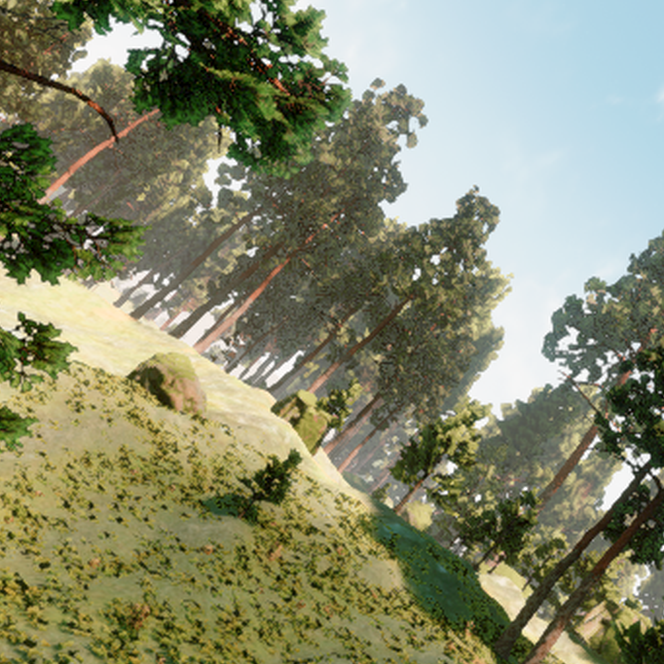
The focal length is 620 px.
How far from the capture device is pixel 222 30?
28.5 ft

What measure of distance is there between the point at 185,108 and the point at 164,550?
1995 cm

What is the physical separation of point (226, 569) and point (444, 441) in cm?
2183

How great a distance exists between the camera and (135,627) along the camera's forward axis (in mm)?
19456

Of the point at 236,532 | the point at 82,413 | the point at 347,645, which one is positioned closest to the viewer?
the point at 347,645

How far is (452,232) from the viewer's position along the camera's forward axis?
6318 centimetres

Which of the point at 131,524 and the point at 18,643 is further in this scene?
the point at 131,524

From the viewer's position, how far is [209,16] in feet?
28.1

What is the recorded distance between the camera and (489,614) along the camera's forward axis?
3392cm

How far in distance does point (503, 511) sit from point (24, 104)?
2244 inches

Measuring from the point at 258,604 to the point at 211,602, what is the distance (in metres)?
1.88

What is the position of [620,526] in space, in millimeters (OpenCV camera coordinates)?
(14952, 10078, 30310)

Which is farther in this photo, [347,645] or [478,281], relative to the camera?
[478,281]

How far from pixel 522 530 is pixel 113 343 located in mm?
39024

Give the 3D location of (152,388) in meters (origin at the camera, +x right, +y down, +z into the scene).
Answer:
(-9.86, 3.18, 38.74)

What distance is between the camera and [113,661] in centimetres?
1738

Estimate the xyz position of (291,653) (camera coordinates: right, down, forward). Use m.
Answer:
(-1.13, 10.63, 21.65)

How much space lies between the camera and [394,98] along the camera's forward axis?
7606cm

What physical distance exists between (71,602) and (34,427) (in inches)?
429

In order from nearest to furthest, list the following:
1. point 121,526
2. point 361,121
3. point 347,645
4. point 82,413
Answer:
point 347,645 < point 121,526 < point 82,413 < point 361,121

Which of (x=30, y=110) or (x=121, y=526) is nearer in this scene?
(x=121, y=526)

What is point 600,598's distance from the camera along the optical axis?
48.7 meters

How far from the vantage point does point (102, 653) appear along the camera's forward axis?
1733 cm
